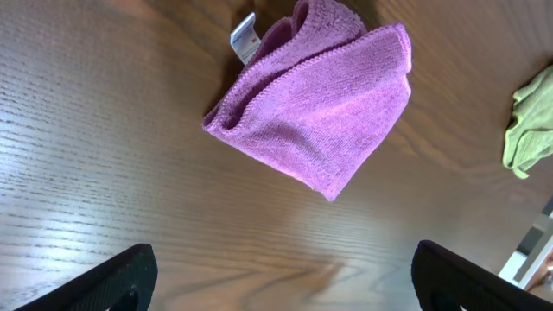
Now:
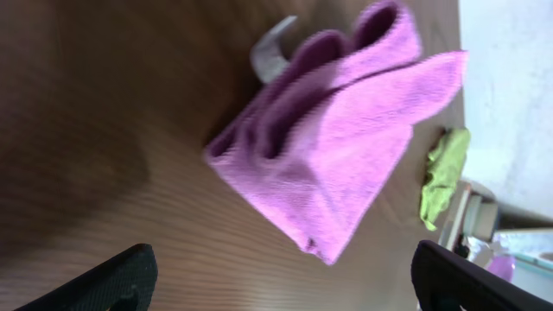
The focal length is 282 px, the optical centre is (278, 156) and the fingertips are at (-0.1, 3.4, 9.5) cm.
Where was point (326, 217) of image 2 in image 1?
[307, 165]
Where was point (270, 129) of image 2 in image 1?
[232, 107]
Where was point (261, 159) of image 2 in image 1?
[223, 130]
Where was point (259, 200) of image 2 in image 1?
[251, 152]
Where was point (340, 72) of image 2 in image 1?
[277, 60]
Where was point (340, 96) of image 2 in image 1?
[289, 75]
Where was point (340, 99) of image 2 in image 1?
[290, 78]
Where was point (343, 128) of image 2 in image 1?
[307, 96]
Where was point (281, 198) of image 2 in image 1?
[263, 151]
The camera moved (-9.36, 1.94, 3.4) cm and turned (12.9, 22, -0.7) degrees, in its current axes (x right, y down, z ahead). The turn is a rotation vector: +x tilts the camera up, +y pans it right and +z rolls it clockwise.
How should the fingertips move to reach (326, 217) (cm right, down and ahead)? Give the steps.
Match in image 1: (307, 165)
Lens distortion: small
With the camera's turn undone = (307, 165) rotated by (-12.9, -22, 0.7) degrees = (195, 232)
Shift in x = 195 − 326 = -131 px
Pixels from centre = 195 − 278 = -83 px
Depth = (focal length × move right − pixels from centre × move ahead) ÷ shift = (282 × (-9.36) − (-83) × 3.4) ÷ (-131) = (-2639.52 − (-282.2)) ÷ (-131) = -2357.32 ÷ (-131) = 18.0 cm
Right of the camera = (x − centre x) × depth ÷ focal length = (326 − 278) × 18.0 ÷ 282 = 3.1 cm
Down from the camera = (y − centre y) × depth ÷ focal length = (217 − 156) × 18.0 ÷ 282 = 3.9 cm
Offset = (right, down, depth) − fingertips = (3.1, 3.9, 18.0) − (-0.1, 3.4, 9.5) = (3.2, 0.5, 8.5) cm
Is that point where the fingertips would close? no
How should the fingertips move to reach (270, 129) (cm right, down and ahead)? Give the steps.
Match in image 1: (232, 107)
Lens distortion: small
With the camera's turn undone = (232, 107) rotated by (-12.9, -22, 0.7) degrees = (108, 168)
Shift in x = 108 − 270 = -162 px
Pixels from centre = 108 − 278 = -170 px
Depth = (focal length × move right − pixels from centre × move ahead) ÷ shift = (282 × (-9.36) − (-170) × 3.4) ÷ (-162) = (-2639.52 − (-578)) ÷ (-162) = -2061.52 ÷ (-162) = 12.7 cm
Right of the camera = (x − centre x) × depth ÷ focal length = (270 − 278) × 12.7 ÷ 282 = -0.4 cm
Down from the camera = (y − centre y) × depth ÷ focal length = (129 − 156) × 12.7 ÷ 282 = -1.2 cm
Offset = (right, down, depth) − fingertips = (-0.4, -1.2, 12.7) − (-0.1, 3.4, 9.5) = (-0.3, -4.6, 3.2) cm
Is that point where the fingertips would close? no
